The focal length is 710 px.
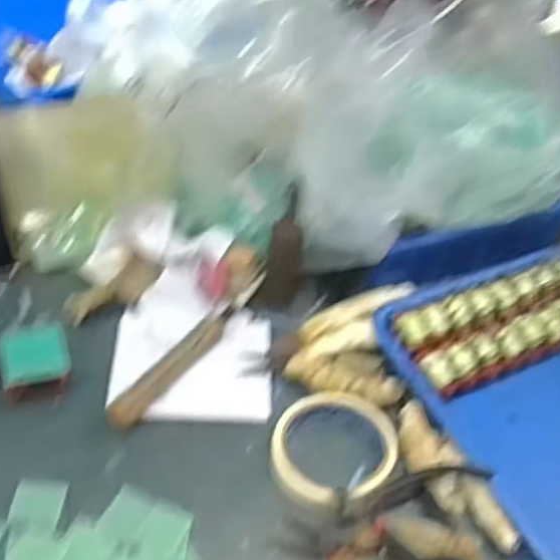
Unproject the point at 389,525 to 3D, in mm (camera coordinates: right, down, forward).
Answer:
(79, 176, 512)

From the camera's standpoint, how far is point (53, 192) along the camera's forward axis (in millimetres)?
634

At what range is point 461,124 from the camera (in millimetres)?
614

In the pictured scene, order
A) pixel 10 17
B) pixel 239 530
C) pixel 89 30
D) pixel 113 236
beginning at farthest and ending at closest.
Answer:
1. pixel 10 17
2. pixel 89 30
3. pixel 113 236
4. pixel 239 530

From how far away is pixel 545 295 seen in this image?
2.152ft

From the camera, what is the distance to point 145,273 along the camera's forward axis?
2.111ft

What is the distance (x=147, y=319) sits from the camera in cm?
62.1

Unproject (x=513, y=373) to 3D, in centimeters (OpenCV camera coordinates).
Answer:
(20.5, 8.2, 62.5)

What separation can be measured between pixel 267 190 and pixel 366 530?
0.901 ft

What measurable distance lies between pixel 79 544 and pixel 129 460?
0.071 meters

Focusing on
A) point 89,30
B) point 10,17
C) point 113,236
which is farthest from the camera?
point 10,17

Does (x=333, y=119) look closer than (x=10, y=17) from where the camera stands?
Yes

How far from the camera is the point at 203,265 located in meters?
0.638

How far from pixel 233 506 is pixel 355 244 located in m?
0.228

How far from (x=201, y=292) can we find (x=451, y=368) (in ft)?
0.736

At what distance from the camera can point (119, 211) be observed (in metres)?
0.649

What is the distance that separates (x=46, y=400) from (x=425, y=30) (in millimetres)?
404

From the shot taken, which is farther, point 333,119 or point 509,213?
point 509,213

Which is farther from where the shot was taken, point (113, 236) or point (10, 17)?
point (10, 17)

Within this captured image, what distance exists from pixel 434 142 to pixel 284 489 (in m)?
0.309

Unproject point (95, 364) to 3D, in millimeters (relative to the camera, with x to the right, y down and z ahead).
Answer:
(-154, 71, 591)

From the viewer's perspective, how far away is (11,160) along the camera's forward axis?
0.607m

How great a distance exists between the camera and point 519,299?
654mm
